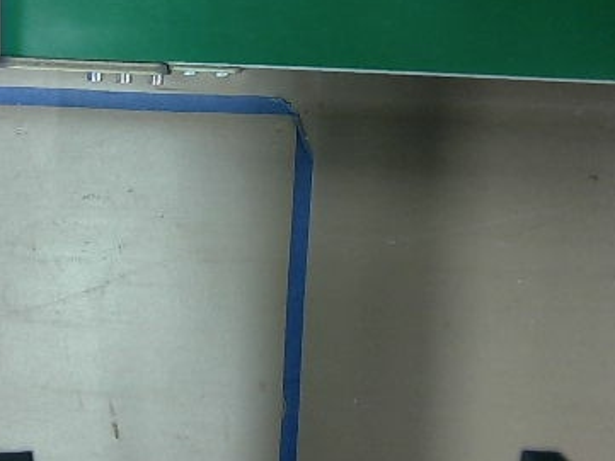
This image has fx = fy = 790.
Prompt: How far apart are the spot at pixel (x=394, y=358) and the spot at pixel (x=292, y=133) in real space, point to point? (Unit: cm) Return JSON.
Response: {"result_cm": 14.4}

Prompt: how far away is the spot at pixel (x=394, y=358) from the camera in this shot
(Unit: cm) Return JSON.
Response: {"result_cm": 47.0}

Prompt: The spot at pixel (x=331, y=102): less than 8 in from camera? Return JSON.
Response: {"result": false}

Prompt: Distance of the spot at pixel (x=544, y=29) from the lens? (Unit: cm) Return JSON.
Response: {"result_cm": 36.5}

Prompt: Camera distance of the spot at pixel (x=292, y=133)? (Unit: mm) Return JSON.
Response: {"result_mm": 437}

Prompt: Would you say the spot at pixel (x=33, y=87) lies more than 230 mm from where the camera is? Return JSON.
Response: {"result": true}

